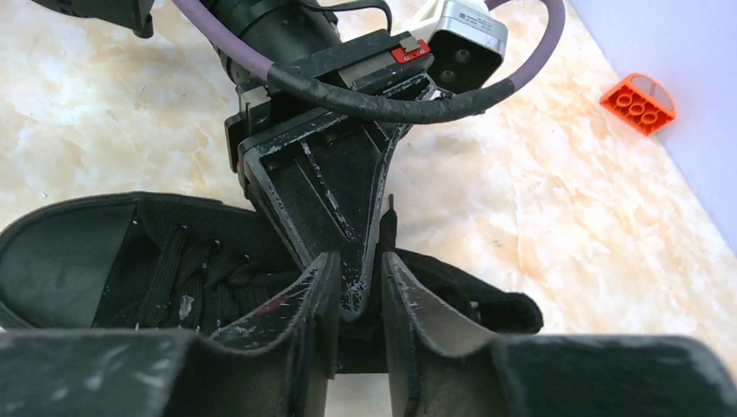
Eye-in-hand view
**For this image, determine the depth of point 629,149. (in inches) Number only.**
15.0

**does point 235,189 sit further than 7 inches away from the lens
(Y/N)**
Y.

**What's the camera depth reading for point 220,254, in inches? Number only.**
7.1

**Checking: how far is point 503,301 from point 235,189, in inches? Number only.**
6.7

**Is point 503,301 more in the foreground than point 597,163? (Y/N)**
Y.

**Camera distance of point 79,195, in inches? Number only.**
8.2

